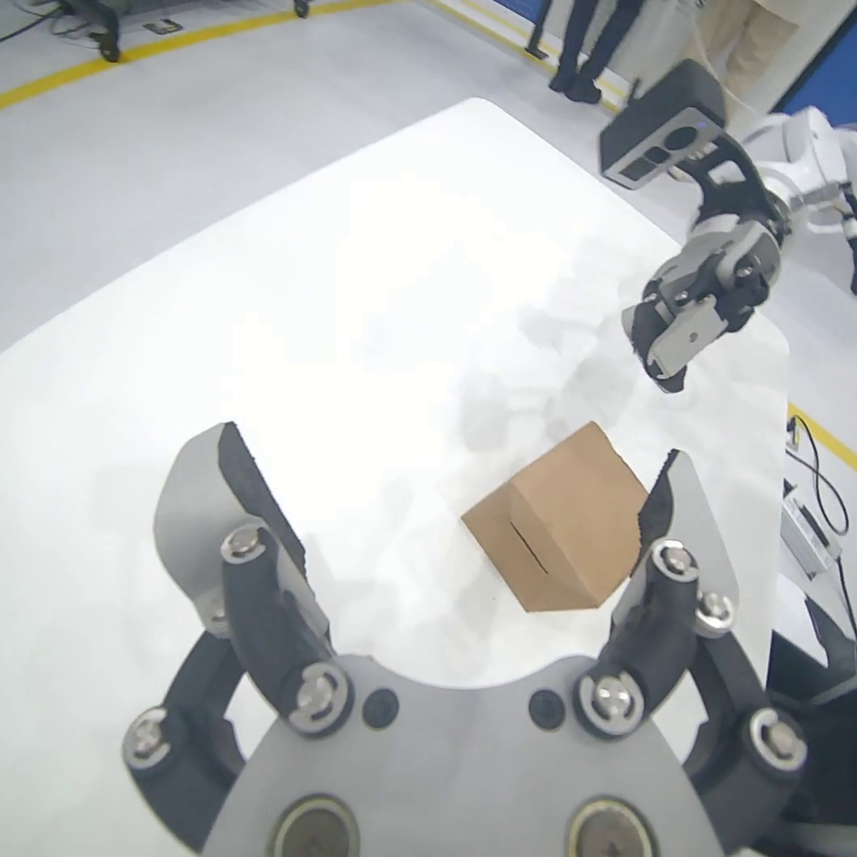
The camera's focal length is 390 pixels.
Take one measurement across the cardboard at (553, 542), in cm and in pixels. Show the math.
True size ~ 10.9 cm
Endpoints: (504, 578), (639, 481)
Size in pixels = sqrt((639 - 504)**2 + (578 - 481)**2) = 166 px
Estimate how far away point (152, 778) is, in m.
0.055
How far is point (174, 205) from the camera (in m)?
1.036
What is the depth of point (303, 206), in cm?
34.7
